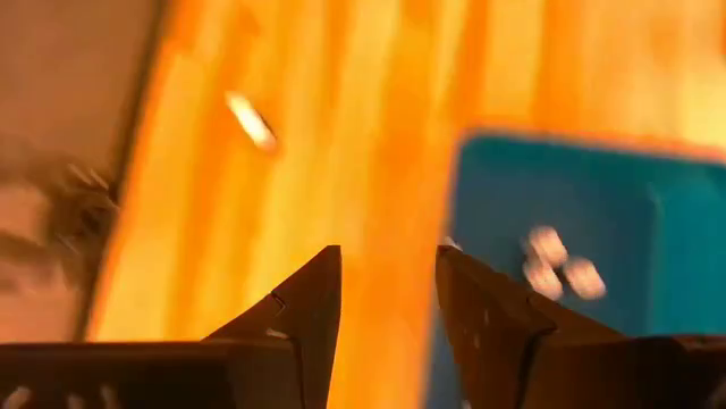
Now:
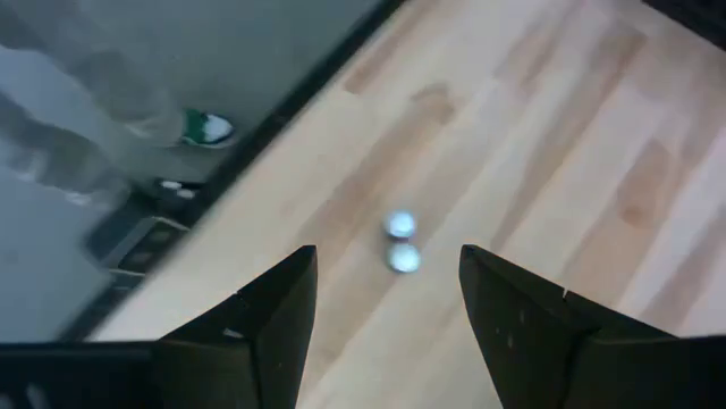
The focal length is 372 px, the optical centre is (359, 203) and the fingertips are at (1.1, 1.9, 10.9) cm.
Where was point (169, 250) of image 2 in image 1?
[113, 230]
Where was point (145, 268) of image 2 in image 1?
[101, 249]
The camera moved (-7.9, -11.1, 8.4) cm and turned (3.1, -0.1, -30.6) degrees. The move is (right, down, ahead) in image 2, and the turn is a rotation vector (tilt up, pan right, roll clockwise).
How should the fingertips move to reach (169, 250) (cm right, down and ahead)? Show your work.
In image 1: (113, 230)
Lens distortion: small
Corrected for the turn = (113, 230) rotated by (-3.1, 0.1, 30.6) degrees = (130, 121)
Disparity in y = 121 - 250 = -129 px
Pixels from centre = 121 - 203 = -82 px
Depth = (focal length · move down - pixels from centre · move ahead) / disparity = (372 · (-11.1) - (-82) · 8.4) / (-129) = (-4129.2 - (-688.8)) / (-129) = -3440.4 / (-129) = 26.7 cm
Right of the camera ≈ -13.8 cm
Down from the camera ≈ 3.4 cm
Offset = (right, down, depth) - fingertips = (-13.8, 3.4, 26.7) - (1.1, 1.9, 10.9) = (-14.9, 1.5, 15.8) cm
If I closed now, would that point be between the fingertips? no
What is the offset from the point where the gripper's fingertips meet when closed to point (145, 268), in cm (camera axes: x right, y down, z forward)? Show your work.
In image 1: (101, 249)
Lens distortion: small
Corrected for the turn = (101, 249) rotated by (-3.1, 0.1, 30.6) degrees = (110, 131)
Disparity in y = 131 - 268 = -137 px
Pixels from centre = 131 - 203 = -72 px
Depth = (focal length · move down - pixels from centre · move ahead) / disparity = (372 · (-11.1) - (-72) · 8.4) / (-137) = (-4129.2 - (-604.8)) / (-137) = -3524.4 / (-137) = 25.7 cm
Right of the camera ≈ -15.0 cm
Down from the camera ≈ 4.5 cm
Offset = (right, down, depth) - fingertips = (-15.0, 4.5, 25.7) - (1.1, 1.9, 10.9) = (-16.1, 2.6, 14.8) cm
If I closed now, would that point be between the fingertips? no
